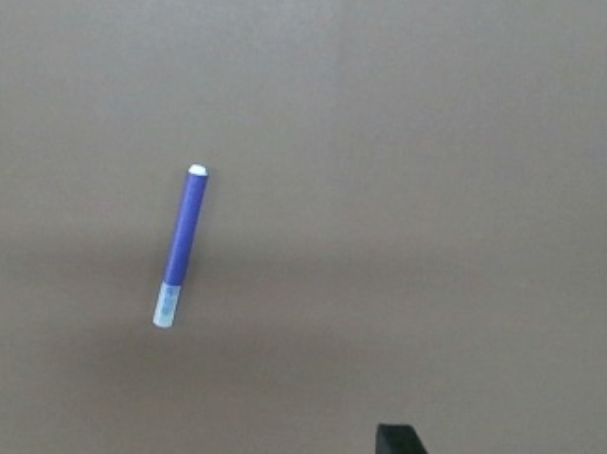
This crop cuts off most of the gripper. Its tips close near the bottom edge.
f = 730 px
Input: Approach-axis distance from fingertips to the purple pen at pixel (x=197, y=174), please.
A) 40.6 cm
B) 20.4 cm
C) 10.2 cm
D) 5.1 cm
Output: A) 40.6 cm
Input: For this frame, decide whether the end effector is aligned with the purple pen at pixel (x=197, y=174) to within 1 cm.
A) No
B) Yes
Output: A) No
